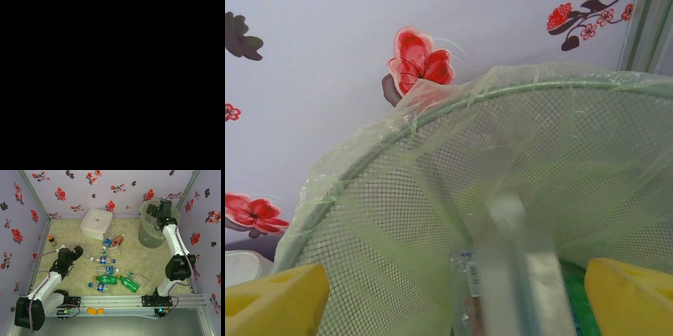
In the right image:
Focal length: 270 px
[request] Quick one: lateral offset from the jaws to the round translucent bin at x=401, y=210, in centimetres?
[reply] 3.7 centimetres left
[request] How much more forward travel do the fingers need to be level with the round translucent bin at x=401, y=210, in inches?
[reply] 3.7 inches
